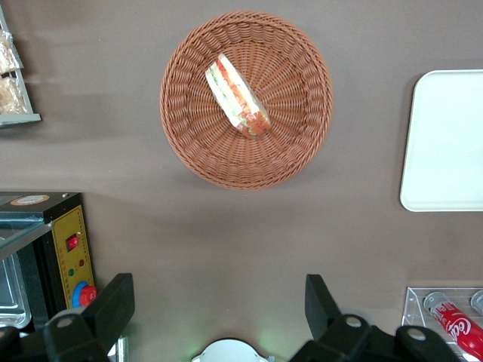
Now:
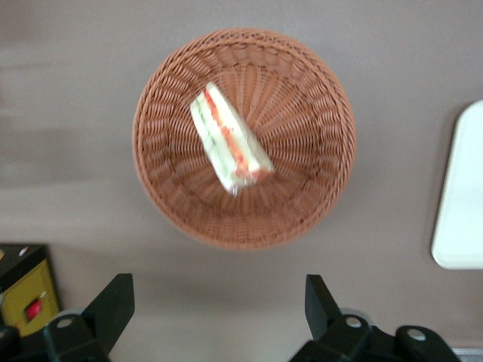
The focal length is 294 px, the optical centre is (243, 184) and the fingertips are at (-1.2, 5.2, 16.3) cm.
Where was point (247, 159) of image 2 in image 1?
[250, 105]
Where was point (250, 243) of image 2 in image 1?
[251, 185]
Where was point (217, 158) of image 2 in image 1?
[227, 106]
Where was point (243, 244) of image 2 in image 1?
[245, 185]
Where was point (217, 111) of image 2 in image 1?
[227, 73]
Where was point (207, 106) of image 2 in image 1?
[219, 71]
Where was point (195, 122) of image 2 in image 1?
[209, 84]
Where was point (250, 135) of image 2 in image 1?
[252, 90]
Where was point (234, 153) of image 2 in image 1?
[240, 101]
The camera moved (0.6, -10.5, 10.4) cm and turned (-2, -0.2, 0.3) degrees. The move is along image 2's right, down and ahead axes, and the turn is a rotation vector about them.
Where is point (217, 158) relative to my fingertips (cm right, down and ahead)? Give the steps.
Same point in image 1: (227, 106)
Lens distortion: small
Corrected for the turn = (227, 106) rotated by (2, 0.2, -0.3) degrees = (227, 95)
Disparity in y = 95 - 158 = -63 px
Pixels from centre = 95 - 184 = -89 px
Depth = (focal length × move down - pixels from centre × move ahead) / disparity = (294 × (-10.5) - (-89) × 10.4) / (-63) = (-3087 - (-925.6)) / (-63) = -2161.4 / (-63) = 34.3 cm
Right of the camera = (x - centre x) × depth / focal length = (217 - 243) × 34.3 / 294 = -3.0 cm
Down from the camera = (y - centre y) × depth / focal length = (158 - 184) × 34.3 / 294 = -3.0 cm
Offset = (right, down, depth) - fingertips = (-3.0, -3.0, 34.3) - (-1.2, 5.2, 16.3) = (-1.8, -8.2, 18.0) cm
Would the fingertips close on that exact spot? no
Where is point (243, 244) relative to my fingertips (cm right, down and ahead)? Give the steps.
Same point in image 1: (245, 185)
Lens distortion: small
Corrected for the turn = (245, 185) rotated by (2, 0.2, -0.3) degrees = (246, 175)
Disparity in y = 175 - 244 = -69 px
Pixels from centre = 175 - 184 = -9 px
Depth = (focal length × move down - pixels from centre × move ahead) / disparity = (294 × (-10.5) - (-9) × 10.4) / (-69) = (-3087 - (-93.6)) / (-69) = -2993.4 / (-69) = 43.4 cm
Right of the camera = (x - centre x) × depth / focal length = (243 - 243) × 43.4 / 294 = 0.0 cm
Down from the camera = (y - centre y) × depth / focal length = (244 - 184) × 43.4 / 294 = 8.9 cm
Offset = (right, down, depth) - fingertips = (0.0, 8.9, 43.4) - (-1.2, 5.2, 16.3) = (1.2, 3.7, 27.1) cm
Would the fingertips close on that exact spot? no
